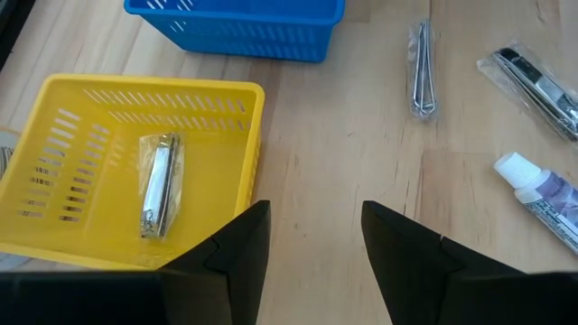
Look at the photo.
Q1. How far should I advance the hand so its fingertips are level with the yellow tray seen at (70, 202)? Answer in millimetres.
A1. 90 mm.

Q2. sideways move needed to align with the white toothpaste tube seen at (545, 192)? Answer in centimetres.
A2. Right 14 cm.

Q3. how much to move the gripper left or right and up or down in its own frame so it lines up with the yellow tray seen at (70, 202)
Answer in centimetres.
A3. Left 17 cm; down 4 cm.

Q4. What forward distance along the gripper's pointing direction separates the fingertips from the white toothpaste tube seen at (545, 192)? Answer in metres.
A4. 0.06 m.

